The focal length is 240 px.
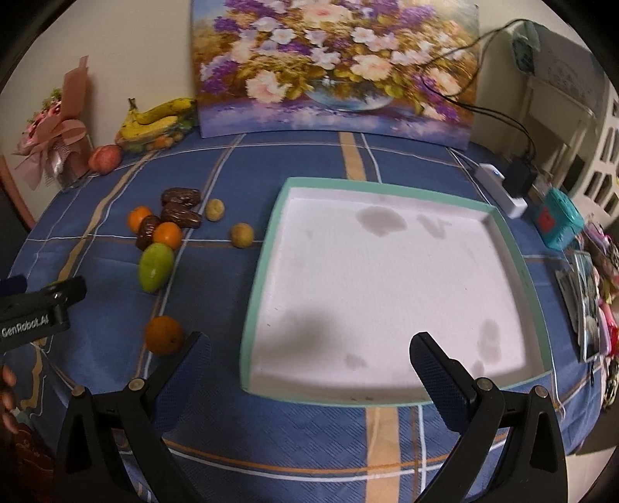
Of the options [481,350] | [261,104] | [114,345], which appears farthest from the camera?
[261,104]

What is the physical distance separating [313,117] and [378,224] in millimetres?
281

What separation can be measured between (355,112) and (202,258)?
388 mm

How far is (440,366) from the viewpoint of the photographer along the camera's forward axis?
0.232ft

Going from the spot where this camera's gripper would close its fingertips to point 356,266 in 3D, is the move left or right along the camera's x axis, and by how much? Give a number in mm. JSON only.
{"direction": "right", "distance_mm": 47}

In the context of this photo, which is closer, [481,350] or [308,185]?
[481,350]

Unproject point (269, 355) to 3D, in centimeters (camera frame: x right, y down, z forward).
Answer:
(-3.1, 7.1, 17.5)

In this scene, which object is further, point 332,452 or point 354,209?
point 354,209

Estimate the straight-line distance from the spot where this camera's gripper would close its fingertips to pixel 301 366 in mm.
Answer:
61

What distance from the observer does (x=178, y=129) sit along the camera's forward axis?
1.311 ft

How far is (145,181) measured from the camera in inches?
11.32

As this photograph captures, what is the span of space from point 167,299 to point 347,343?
0.546ft

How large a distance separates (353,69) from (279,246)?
376 mm

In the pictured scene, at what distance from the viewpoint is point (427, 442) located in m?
0.137

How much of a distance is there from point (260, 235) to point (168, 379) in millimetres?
197

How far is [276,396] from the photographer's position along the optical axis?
15.4cm

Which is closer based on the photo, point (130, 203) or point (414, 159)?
point (130, 203)

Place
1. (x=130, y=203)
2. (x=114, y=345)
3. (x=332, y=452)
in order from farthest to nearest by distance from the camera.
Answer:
(x=130, y=203), (x=114, y=345), (x=332, y=452)

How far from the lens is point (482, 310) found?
0.709 ft

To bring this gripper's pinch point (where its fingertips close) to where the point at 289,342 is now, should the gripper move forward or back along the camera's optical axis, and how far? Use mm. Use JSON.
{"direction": "forward", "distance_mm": 54}

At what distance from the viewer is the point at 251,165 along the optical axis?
1.043 ft

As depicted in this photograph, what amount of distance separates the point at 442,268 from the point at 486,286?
70 millimetres

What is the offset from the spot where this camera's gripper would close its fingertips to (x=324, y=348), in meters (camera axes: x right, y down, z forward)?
(0.012, 0.030, 0.054)

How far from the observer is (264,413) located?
0.148 meters

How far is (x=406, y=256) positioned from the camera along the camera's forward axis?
248 mm

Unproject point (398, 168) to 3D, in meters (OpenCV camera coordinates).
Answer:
(0.154, -0.165, 0.360)

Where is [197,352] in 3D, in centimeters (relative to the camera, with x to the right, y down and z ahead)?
(-4.4, 3.5, 8.3)
